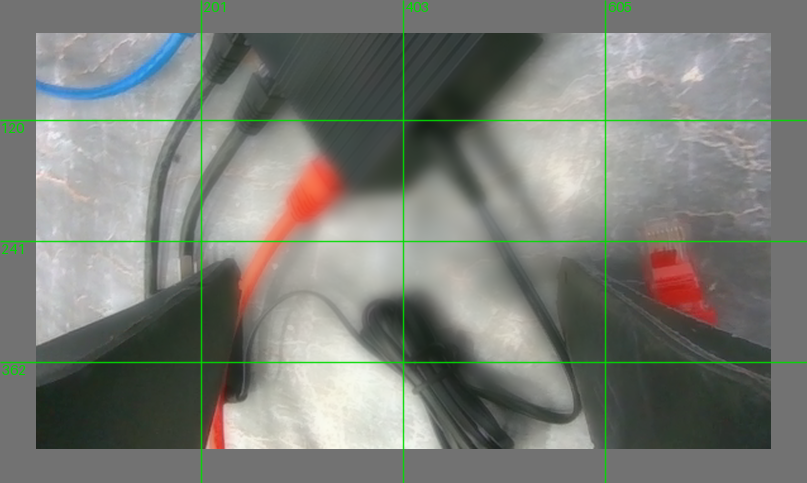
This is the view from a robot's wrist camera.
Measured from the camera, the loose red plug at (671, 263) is 13.4 centimeters away.
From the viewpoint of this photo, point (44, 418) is 7.0 centimeters away.
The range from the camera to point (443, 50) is 13.6 centimeters.
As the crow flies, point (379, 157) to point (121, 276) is 22.3 centimeters.
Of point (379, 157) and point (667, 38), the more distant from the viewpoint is point (379, 157).
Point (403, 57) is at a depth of 14.4 centimeters.
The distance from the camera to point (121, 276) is 30.9 centimeters.
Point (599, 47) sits 14.0 centimeters from the camera.
